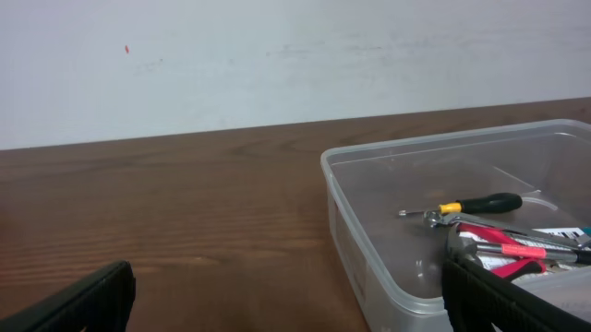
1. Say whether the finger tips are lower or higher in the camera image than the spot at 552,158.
Lower
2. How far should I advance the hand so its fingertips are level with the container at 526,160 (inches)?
About 10.5 inches
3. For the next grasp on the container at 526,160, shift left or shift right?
Right
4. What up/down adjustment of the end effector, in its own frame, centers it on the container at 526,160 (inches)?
Down 3.2 inches
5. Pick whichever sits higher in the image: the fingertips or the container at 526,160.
The container at 526,160
